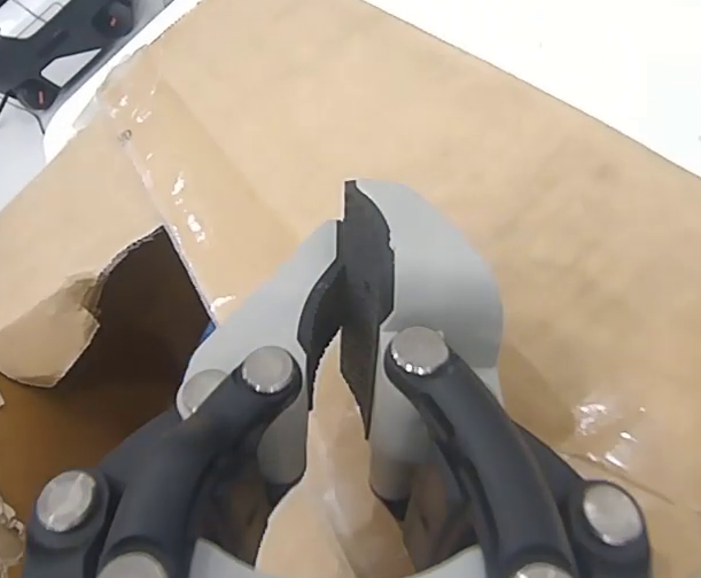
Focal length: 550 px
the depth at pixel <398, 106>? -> ~17.3 centimeters
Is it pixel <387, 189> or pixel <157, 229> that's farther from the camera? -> pixel <157, 229>
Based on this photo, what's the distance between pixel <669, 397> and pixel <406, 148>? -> ~9.7 centimeters
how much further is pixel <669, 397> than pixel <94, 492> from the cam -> ~3.3 centimeters
